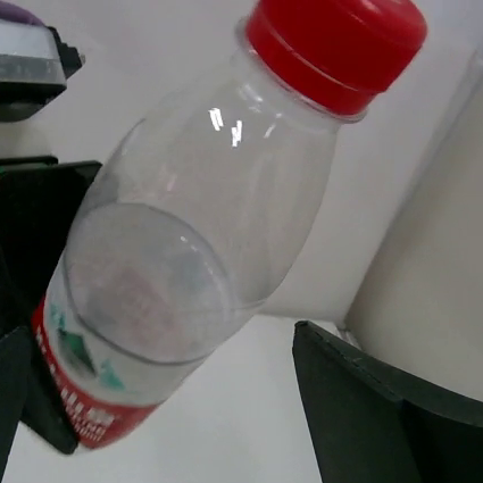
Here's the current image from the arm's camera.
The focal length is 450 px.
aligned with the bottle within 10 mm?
nope
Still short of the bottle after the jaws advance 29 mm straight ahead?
nope
